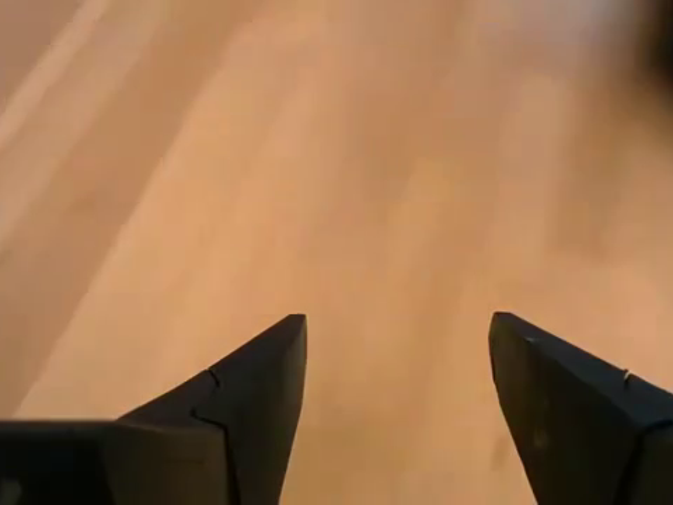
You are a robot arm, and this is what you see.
Q1. So which is further, the spot at pixel (100, 286) or the spot at pixel (661, 135)?
(a) the spot at pixel (100, 286) (b) the spot at pixel (661, 135)
A1. b

Q2. Assess if the spot at pixel (295, 156) is at a larger distance from the camera than the spot at pixel (156, 292).
(a) No (b) Yes
A2. b

Q3. The spot at pixel (125, 191) — depth?
(a) 48.4 centimeters (b) 7.9 centimeters (c) 14.4 centimeters (d) 26.4 centimeters
A3. d

Q4. Is the spot at pixel (237, 125) less than 58 centimeters away from where the picture was taken?
(a) No (b) Yes
A4. b

Q5. Please tell me the depth of the spot at pixel (59, 380) as seen from the camera.
(a) 22.7 centimeters (b) 13.5 centimeters (c) 8.0 centimeters (d) 38.3 centimeters
A5. a

Q6. Next, the distance between the spot at pixel (156, 292) and the spot at pixel (295, 156).
(a) 20.3 centimeters (b) 60.3 centimeters (c) 35.0 centimeters (d) 11.8 centimeters
A6. d

